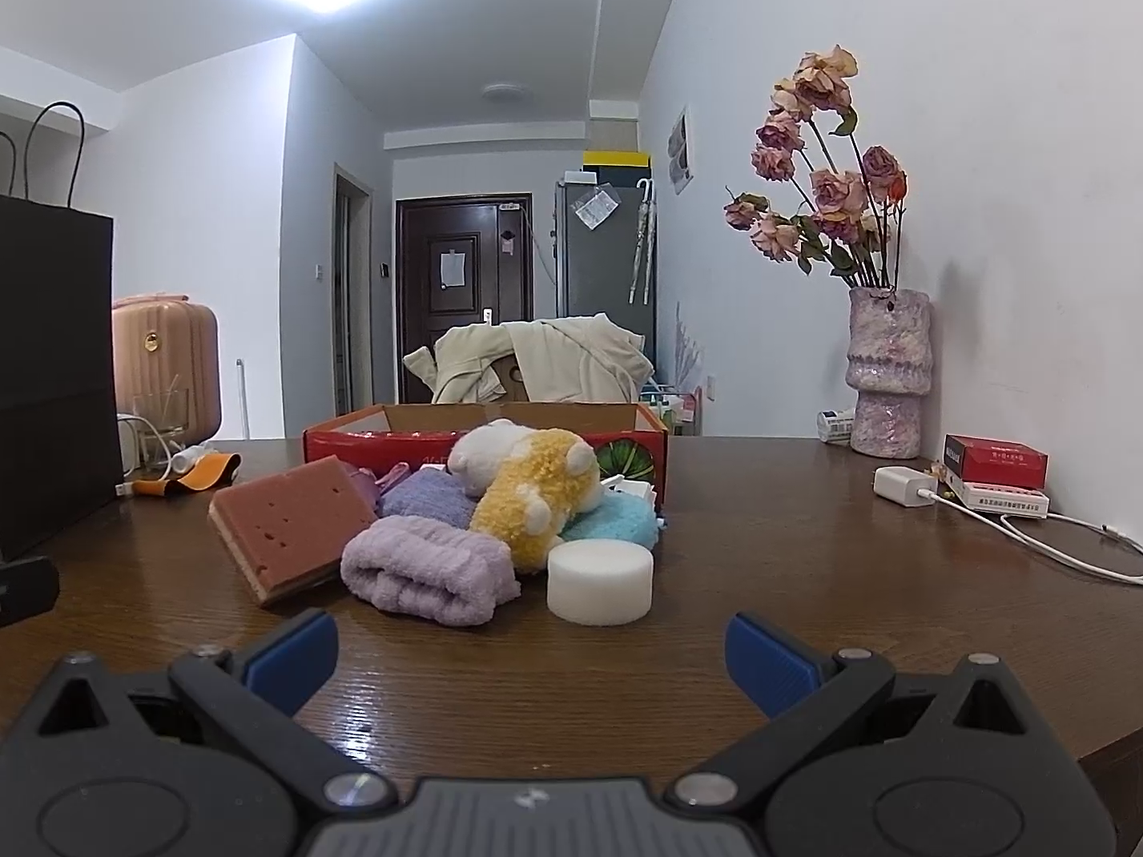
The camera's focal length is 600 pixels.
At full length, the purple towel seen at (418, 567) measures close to 10.5 centimeters.
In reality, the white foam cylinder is 5.7 centimeters wide.
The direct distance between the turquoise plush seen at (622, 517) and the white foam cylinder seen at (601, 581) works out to 8.4 centimeters.
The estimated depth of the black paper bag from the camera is 42.2 centimeters.
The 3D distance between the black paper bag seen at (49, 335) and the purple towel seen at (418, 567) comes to 46.3 centimeters.
